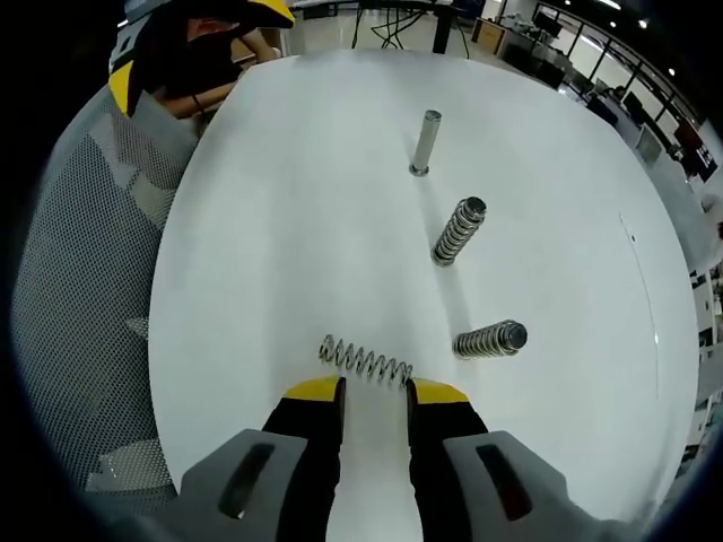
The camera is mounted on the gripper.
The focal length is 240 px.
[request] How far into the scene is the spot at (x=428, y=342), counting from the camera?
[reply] 13.9 centimetres
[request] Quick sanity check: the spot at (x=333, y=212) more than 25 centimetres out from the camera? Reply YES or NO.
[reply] NO
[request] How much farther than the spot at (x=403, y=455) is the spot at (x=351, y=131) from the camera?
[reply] 9.2 centimetres
